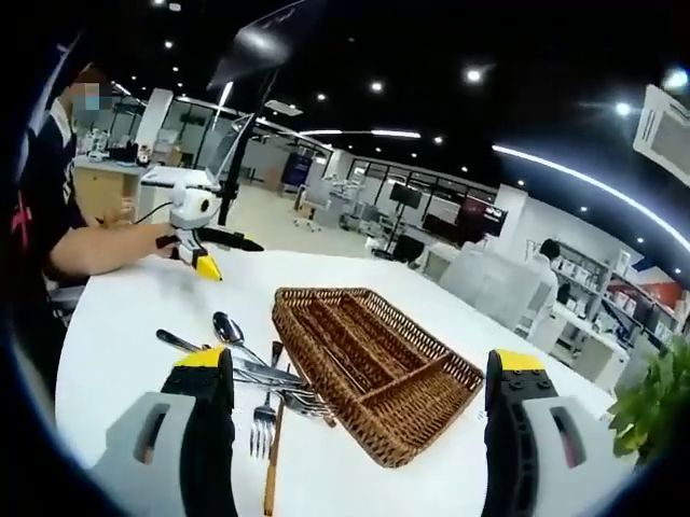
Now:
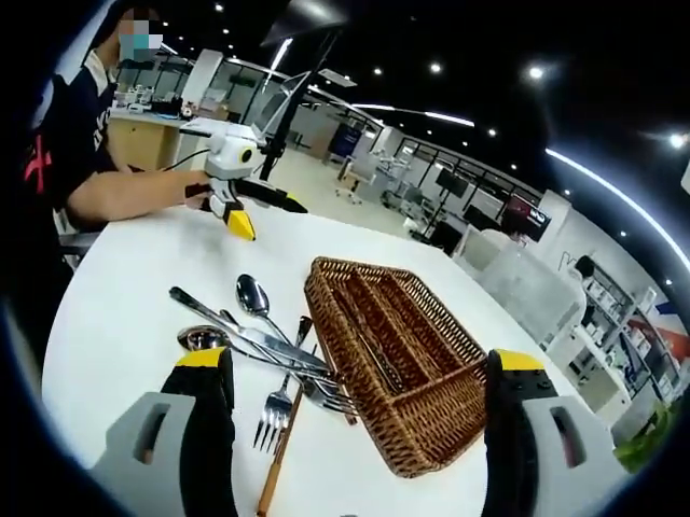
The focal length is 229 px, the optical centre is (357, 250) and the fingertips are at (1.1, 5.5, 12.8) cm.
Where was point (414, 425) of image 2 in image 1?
[391, 421]
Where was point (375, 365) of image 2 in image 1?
[344, 374]
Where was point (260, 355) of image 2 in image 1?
[241, 377]
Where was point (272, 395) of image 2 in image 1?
[257, 410]
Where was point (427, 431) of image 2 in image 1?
[404, 425]
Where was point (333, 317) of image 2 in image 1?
[299, 337]
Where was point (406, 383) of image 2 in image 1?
[376, 386]
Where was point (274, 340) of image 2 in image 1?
[252, 364]
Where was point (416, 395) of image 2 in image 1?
[385, 394]
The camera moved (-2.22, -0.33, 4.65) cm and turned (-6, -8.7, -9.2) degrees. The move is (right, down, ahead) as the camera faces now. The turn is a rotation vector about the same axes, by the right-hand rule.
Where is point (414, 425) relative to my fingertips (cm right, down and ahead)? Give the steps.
In image 1: (391, 421)
Lens distortion: too large to triangulate
Estimated depth ≈ 21.3 cm
Right of the camera ≈ 7.1 cm
Down from the camera ≈ 21.7 cm
Offset = (right, down, depth) - fingertips = (7.1, 21.7, 21.3) - (1.1, 5.5, 12.8) = (6.0, 16.2, 8.5) cm
Is that point where the fingertips would close? no
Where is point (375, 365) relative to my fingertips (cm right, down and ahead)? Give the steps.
In image 1: (344, 374)
Lens distortion: too large to triangulate
Estimated depth ≈ 28.8 cm
Right of the camera ≈ 2.6 cm
Down from the camera ≈ 16.1 cm
Offset = (right, down, depth) - fingertips = (2.6, 16.1, 28.8) - (1.1, 5.5, 12.8) = (1.5, 10.6, 16.0) cm
Is that point where the fingertips would close? no
